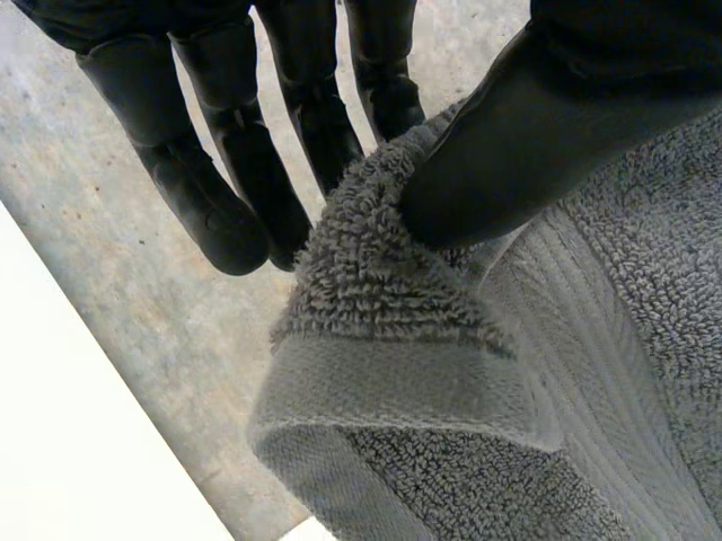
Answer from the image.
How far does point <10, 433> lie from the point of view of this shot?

Close to 49.5 cm.

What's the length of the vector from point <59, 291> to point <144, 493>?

29.0 cm or so.

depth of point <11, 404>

Approximately 50.4 cm.

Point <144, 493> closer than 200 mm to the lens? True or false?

False.

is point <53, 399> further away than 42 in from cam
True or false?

False.

